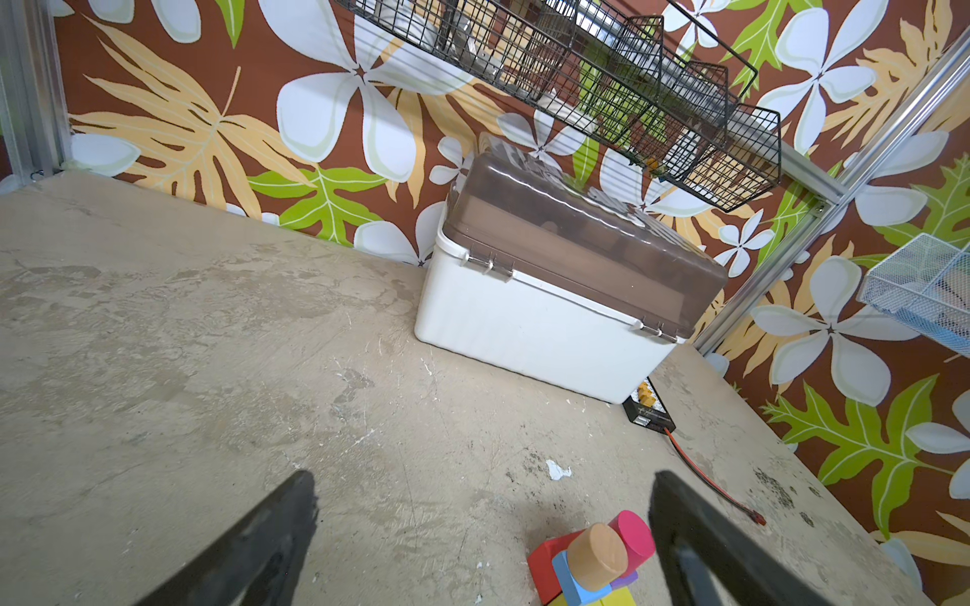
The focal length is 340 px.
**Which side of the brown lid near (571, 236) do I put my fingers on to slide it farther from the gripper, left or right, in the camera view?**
left

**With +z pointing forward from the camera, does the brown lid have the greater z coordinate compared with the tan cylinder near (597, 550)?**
yes

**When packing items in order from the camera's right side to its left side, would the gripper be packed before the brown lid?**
no

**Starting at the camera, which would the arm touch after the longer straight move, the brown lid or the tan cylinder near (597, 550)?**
the brown lid

